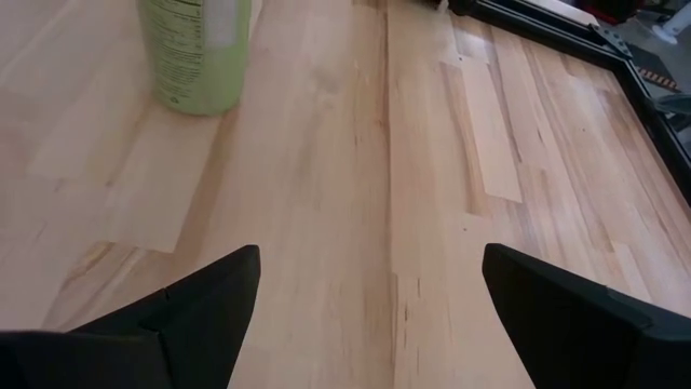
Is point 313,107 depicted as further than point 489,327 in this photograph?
Yes

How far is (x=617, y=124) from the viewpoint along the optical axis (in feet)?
1.507

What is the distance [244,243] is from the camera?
219mm

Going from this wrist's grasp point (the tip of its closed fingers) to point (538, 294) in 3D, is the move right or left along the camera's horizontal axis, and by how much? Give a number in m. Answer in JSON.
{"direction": "right", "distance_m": 0.035}

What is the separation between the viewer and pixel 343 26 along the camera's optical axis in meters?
0.377

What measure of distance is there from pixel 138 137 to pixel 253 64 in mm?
119

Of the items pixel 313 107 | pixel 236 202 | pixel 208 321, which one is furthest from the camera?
pixel 313 107

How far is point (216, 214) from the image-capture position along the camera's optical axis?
22.3 centimetres

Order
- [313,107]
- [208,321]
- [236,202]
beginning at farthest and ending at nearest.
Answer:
[313,107]
[236,202]
[208,321]

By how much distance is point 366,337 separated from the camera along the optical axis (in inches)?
8.38

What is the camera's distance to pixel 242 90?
0.913ft

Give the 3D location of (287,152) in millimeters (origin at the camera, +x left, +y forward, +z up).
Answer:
(42, 267, 34)

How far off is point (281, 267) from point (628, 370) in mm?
183

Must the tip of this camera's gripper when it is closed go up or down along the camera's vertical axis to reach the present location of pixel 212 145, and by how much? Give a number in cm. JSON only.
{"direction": "up", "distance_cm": 5.5}

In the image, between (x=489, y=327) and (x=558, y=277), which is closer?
(x=558, y=277)

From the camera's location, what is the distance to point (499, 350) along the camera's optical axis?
0.776 feet

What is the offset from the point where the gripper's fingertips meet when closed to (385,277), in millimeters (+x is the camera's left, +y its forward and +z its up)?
(-19, 129, -36)

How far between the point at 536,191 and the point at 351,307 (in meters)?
0.228

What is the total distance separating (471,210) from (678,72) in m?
3.995

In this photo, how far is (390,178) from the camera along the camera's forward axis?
11.24 inches

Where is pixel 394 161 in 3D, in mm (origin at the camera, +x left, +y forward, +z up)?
(-44, 297, 30)

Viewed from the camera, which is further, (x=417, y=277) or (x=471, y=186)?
(x=471, y=186)

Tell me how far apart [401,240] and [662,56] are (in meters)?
4.152

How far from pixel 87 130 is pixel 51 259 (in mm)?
89

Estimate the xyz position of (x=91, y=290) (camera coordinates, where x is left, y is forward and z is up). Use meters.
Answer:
(0.131, 0.181, -0.049)

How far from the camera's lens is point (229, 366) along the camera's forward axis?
86 mm

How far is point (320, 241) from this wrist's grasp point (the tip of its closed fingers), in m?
0.131
